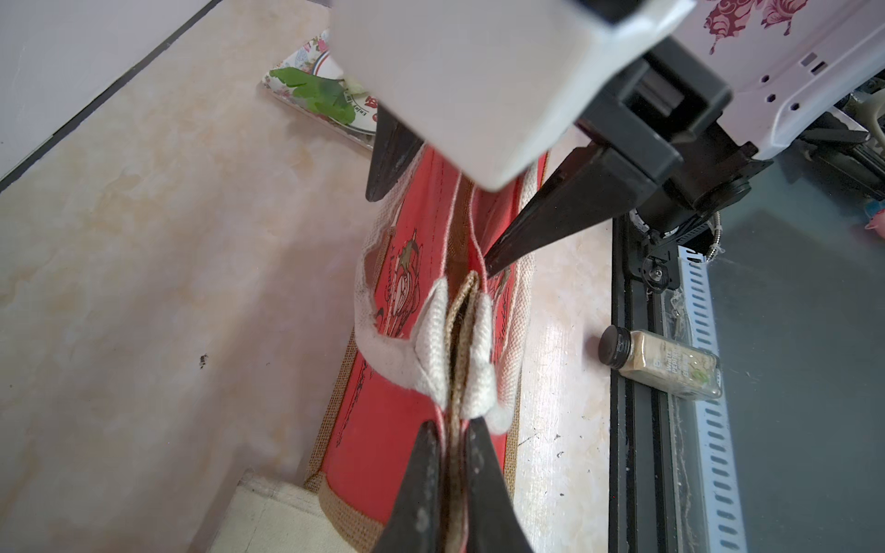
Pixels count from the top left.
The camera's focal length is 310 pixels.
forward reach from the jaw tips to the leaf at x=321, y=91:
0.403 m
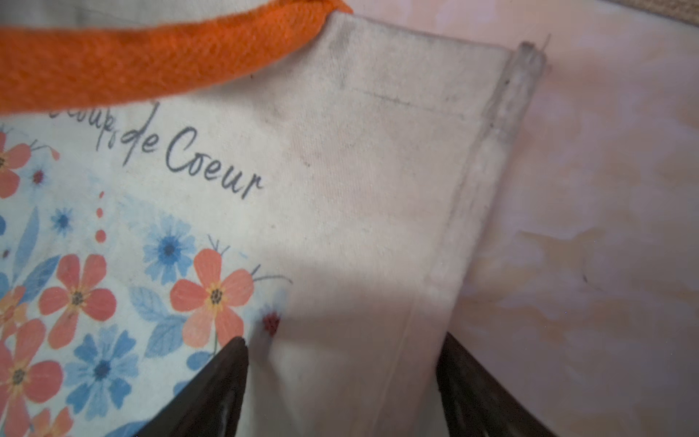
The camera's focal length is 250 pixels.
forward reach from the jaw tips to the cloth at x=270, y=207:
0.028 m
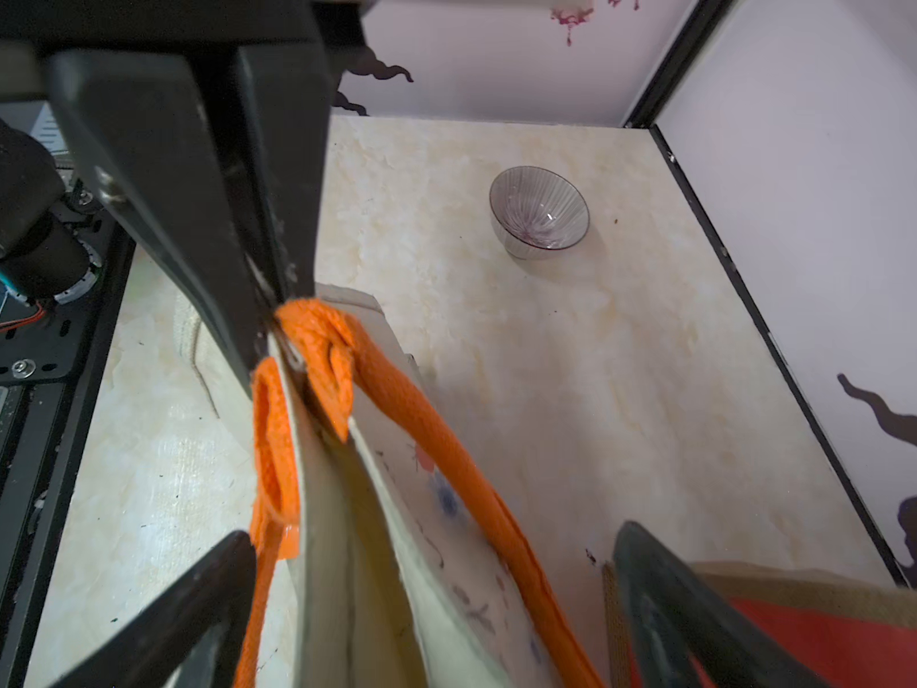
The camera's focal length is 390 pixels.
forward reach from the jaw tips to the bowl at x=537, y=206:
0.418 m
